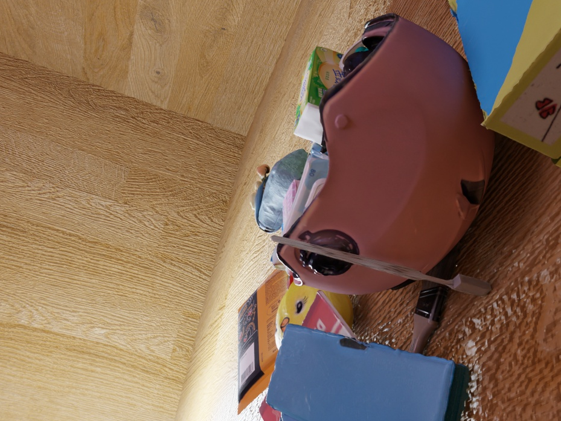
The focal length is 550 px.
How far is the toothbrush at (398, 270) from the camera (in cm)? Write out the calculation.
Edges: (271, 235), (489, 290)
Actual size parallel to the image plane ≈ 16.6 cm
Size in pixels = √((489 - 271)² + (290 - 235)²) = 225 px
Depth = focal length × actual size / size in pixels = 550 × 16.6 / 225 = 40.6 cm
